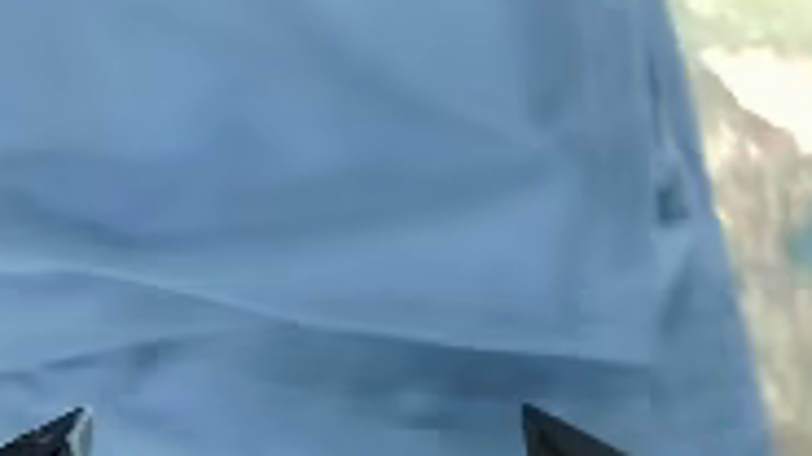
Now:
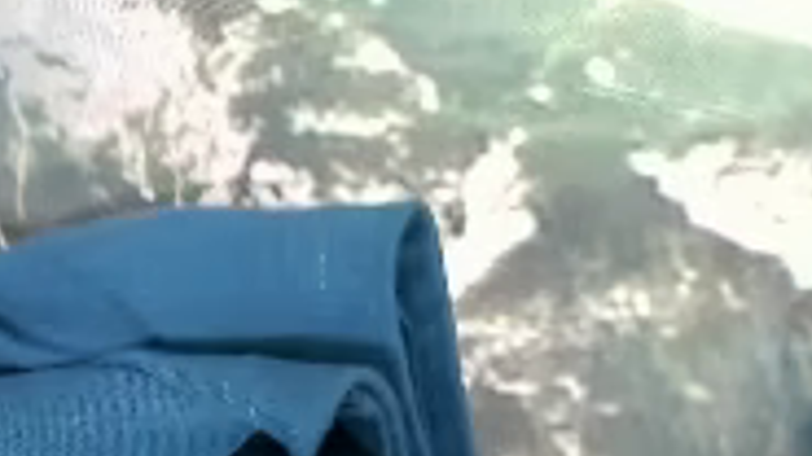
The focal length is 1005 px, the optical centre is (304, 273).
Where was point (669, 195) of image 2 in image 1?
[723, 76]
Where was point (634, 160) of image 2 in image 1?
[702, 49]
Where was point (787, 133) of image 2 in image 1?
out of view
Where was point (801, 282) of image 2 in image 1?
[803, 145]
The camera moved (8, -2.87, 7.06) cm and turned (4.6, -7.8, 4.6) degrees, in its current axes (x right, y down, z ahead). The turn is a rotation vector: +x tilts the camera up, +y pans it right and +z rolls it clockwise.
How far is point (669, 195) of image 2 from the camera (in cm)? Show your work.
In image 1: (723, 76)
Lens distortion: small
Corrected for the turn = (723, 76) rotated by (-4.6, 7.8, -4.6) degrees = (871, 108)
Shift in x = 871 − 669 = 202 px
Pixels from centre = 871 − 304 = 567 px
Depth = (focal length × move right − pixels from centre × move ahead) ÷ shift = (1005 × 8 − 567 × 7.06) ÷ 202 = (8040 − 4003.02) ÷ 202 = 4036.98 ÷ 202 = 20.0 cm
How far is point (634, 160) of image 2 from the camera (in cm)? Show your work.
In image 1: (702, 49)
Lens distortion: small
Corrected for the turn = (702, 49) rotated by (-4.6, 7.8, -4.6) degrees = (844, 83)
Shift in x = 844 − 634 = 210 px
Pixels from centre = 844 − 304 = 540 px
Depth = (focal length × move right − pixels from centre × move ahead) ÷ shift = (1005 × 8 − 540 × 7.06) ÷ 210 = (8040 − 3812.4) ÷ 210 = 4227.6 ÷ 210 = 20.1 cm
